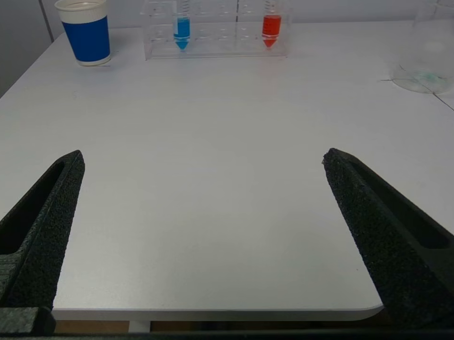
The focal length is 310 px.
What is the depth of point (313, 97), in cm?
40.1
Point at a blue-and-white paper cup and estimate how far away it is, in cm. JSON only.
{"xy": [91, 44], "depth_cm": 47.9}
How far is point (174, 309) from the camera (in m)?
0.207
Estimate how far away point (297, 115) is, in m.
0.372
